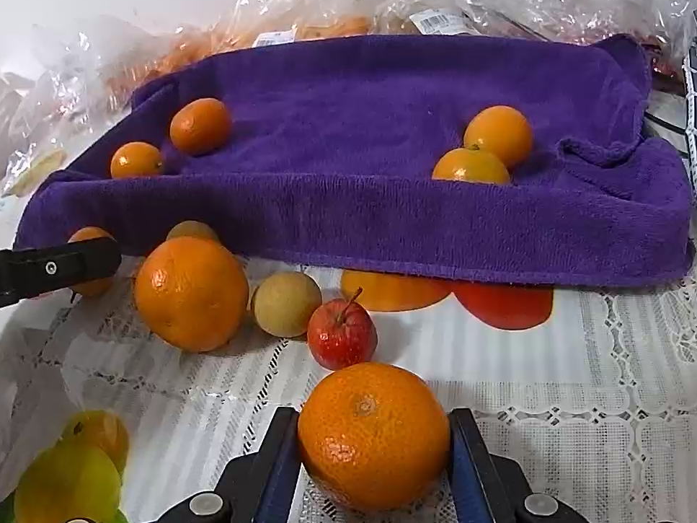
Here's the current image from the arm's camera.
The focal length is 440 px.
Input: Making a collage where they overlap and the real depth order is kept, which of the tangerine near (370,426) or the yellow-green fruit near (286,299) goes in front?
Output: The tangerine.
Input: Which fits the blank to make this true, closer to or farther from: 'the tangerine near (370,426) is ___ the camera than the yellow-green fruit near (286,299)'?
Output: Closer to.
